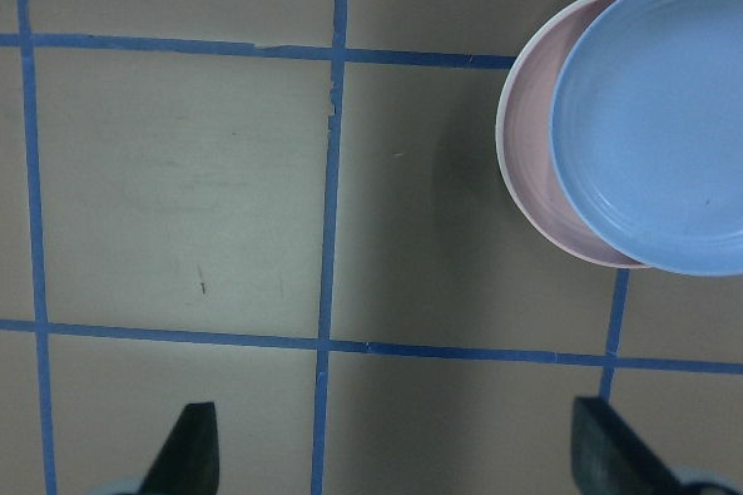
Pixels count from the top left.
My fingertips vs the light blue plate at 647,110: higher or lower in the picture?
lower
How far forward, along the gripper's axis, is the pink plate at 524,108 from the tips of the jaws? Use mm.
289 millimeters
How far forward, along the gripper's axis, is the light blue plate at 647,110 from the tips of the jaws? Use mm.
288 millimeters
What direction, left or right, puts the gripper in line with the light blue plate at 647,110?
right
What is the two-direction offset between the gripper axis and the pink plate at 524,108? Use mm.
123 millimeters to the right, 100 millimeters up
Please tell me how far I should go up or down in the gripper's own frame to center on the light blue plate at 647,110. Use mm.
98 millimeters up
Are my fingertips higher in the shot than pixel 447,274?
no
